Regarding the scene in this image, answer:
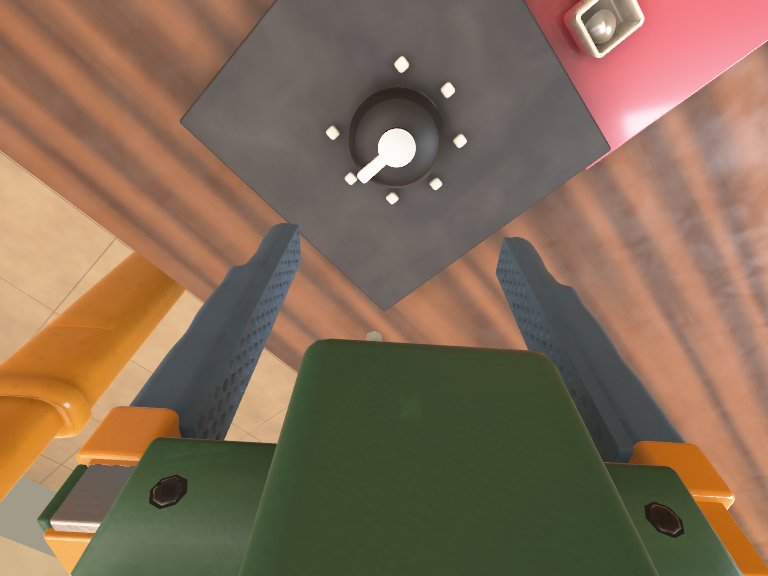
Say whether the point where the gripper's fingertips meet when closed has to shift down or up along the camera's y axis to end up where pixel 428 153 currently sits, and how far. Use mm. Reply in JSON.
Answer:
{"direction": "up", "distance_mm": 72}

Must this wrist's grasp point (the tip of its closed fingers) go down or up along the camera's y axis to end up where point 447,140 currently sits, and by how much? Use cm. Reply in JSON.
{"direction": "up", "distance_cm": 9.0}

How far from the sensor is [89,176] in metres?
0.362

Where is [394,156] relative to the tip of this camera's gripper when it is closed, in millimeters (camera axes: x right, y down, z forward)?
(0, -69, 97)

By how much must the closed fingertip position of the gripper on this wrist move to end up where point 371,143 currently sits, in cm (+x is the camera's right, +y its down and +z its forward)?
(-1.5, -7.7, 9.7)

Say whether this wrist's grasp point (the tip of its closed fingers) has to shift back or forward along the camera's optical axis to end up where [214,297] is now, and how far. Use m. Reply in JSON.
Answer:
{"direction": "back", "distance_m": 0.054}

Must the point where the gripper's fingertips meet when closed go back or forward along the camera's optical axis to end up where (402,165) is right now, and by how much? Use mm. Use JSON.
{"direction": "forward", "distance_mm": 100}

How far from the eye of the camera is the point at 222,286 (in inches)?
4.71

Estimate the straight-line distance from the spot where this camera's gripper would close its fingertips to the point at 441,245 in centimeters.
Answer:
17.6

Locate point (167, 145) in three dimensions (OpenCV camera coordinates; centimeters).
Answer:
(-18.3, -12.0, 34.7)

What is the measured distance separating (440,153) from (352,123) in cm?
6.2

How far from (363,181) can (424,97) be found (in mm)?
66

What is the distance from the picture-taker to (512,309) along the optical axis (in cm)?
14.5

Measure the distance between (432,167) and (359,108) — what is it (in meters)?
0.061

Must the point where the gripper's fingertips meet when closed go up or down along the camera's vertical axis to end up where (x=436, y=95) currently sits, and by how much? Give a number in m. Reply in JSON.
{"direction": "up", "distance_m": 0.115}

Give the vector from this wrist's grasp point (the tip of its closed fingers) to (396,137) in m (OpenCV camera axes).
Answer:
(0.001, -0.079, 0.091)

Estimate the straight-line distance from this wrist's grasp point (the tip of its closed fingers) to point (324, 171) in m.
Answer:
0.165

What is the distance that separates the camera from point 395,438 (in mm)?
38

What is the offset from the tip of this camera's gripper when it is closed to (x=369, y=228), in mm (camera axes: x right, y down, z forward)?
(-18, -32, 163)

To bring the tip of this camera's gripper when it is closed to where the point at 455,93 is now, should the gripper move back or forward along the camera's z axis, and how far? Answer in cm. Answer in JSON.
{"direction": "forward", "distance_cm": 10.9}
